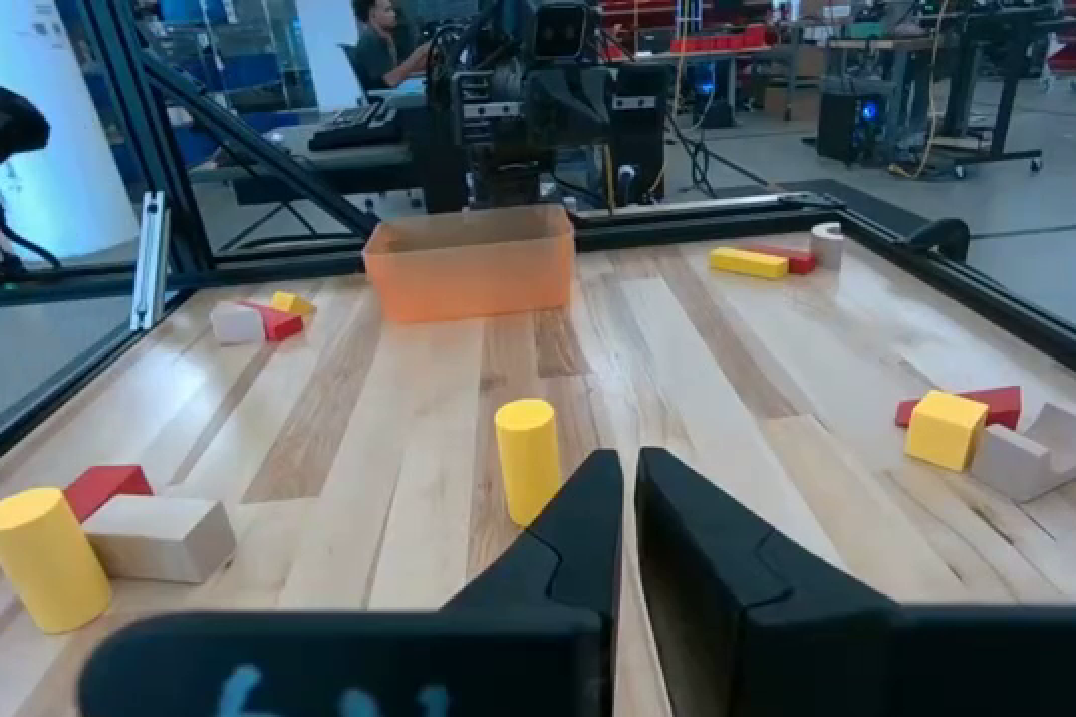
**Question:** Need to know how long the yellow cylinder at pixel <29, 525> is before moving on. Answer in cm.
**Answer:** 6 cm.

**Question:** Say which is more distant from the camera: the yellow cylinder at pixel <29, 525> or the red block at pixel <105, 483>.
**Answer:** The red block.

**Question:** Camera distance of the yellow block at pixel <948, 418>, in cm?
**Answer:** 35 cm.

